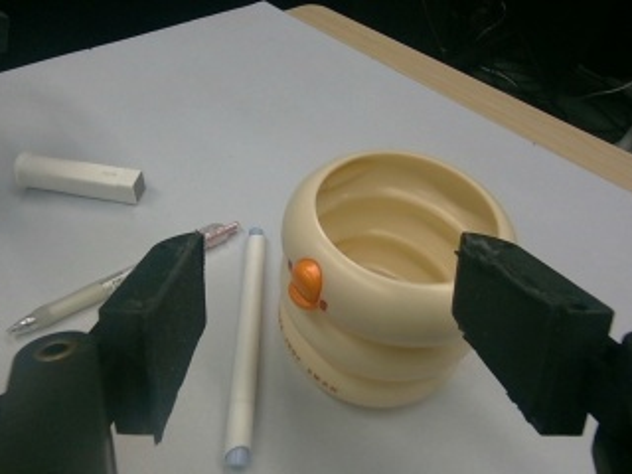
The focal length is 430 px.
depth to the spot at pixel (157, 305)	6.9 centimeters
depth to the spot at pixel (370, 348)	17.9 centimeters
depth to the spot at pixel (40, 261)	26.6 centimeters
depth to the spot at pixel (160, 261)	8.2 centimeters
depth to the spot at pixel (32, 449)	4.6 centimeters
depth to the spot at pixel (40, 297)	24.9 centimeters
